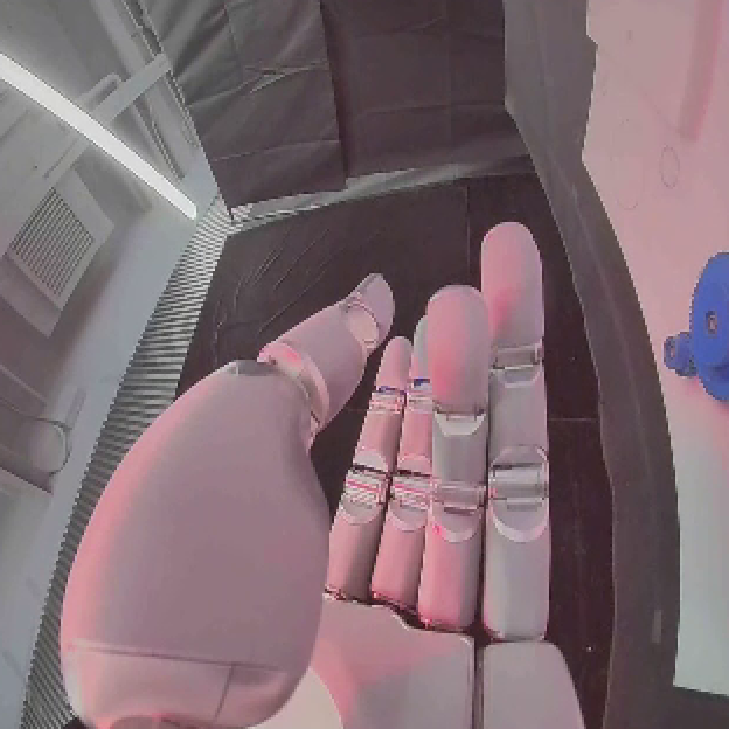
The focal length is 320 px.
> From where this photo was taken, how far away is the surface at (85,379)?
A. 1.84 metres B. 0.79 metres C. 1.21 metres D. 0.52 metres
C. 1.21 metres
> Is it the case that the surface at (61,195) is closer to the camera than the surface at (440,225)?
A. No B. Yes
A. No
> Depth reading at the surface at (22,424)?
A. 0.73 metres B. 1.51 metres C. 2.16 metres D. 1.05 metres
D. 1.05 metres
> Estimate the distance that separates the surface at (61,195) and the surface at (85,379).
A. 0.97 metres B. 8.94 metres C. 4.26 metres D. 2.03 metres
A. 0.97 metres
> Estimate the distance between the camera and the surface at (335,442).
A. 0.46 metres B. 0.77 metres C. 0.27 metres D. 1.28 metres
B. 0.77 metres
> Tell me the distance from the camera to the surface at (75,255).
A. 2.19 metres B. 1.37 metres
B. 1.37 metres
